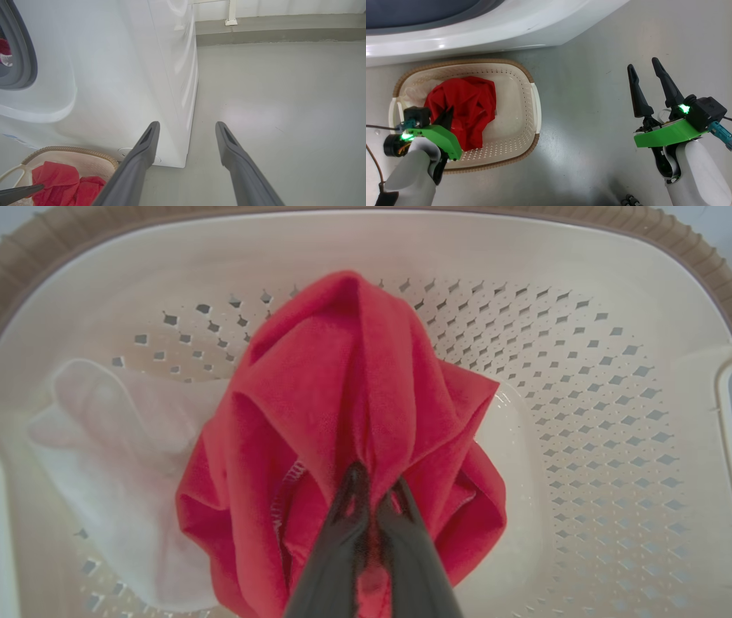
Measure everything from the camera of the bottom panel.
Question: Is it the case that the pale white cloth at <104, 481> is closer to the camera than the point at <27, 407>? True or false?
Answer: False

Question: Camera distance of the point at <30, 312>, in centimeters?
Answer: 11.1

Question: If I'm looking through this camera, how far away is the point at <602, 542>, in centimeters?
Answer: 20.3

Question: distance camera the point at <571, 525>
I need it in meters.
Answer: 0.225

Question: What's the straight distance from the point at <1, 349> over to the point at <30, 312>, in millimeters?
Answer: 14

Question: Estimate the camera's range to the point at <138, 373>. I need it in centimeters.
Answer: 17.0

